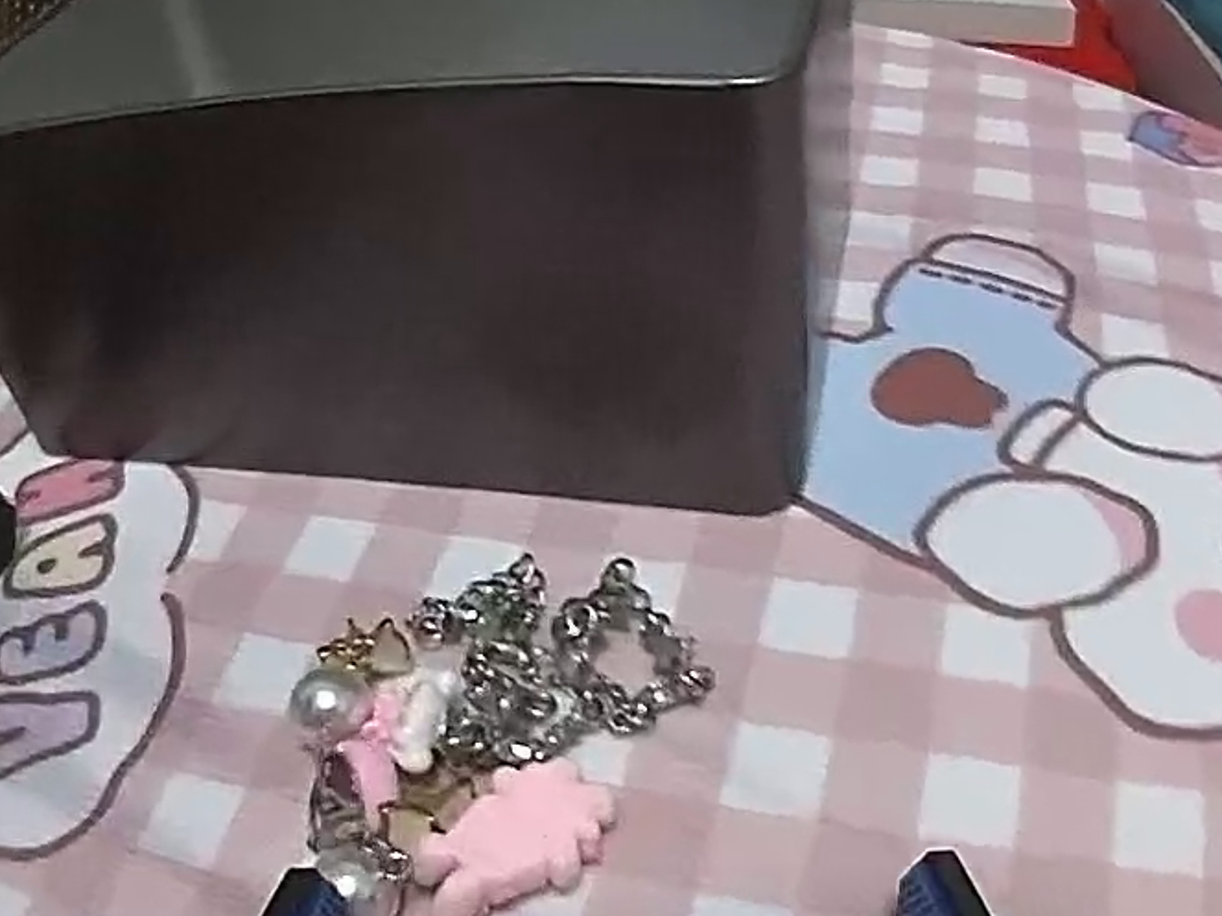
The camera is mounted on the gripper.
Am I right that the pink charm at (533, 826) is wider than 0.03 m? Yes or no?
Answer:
no
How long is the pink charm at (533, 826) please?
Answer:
about 0.026 m
